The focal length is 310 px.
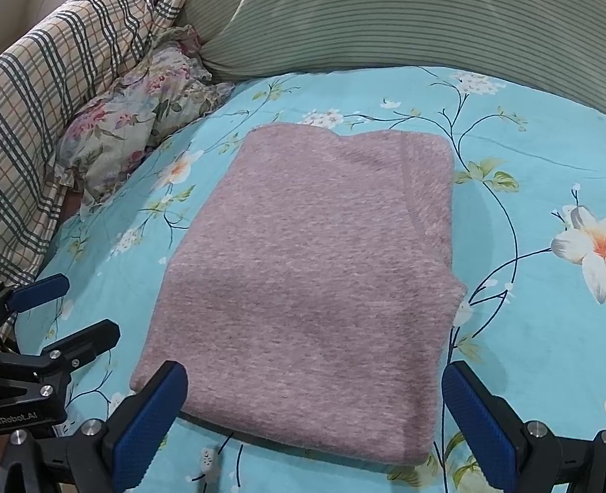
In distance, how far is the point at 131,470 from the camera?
5.6 cm

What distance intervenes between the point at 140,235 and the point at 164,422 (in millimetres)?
352

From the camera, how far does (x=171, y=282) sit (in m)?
0.23

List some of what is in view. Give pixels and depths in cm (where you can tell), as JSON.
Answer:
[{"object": "turquoise floral bedsheet", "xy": [564, 147], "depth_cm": 25.1}, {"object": "plaid blanket", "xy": [20, 112]}]

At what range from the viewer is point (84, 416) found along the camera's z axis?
0.21 meters

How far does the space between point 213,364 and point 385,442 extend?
0.385 feet

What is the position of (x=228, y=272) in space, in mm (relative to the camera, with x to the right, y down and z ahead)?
(-53, 18, 213)

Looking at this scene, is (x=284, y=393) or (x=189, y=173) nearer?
(x=284, y=393)

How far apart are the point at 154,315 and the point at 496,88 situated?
1.644ft

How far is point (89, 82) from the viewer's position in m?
0.45

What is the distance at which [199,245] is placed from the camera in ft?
0.79

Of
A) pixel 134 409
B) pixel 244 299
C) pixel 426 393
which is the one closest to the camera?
pixel 134 409

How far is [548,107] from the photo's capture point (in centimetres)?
29.0

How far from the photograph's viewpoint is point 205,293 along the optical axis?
21.0cm

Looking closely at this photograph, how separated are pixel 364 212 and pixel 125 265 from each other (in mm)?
304

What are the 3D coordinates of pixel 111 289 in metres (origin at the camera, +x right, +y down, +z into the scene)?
(-0.239, 0.047, 0.324)

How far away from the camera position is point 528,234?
0.22 meters

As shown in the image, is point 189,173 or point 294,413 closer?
point 294,413
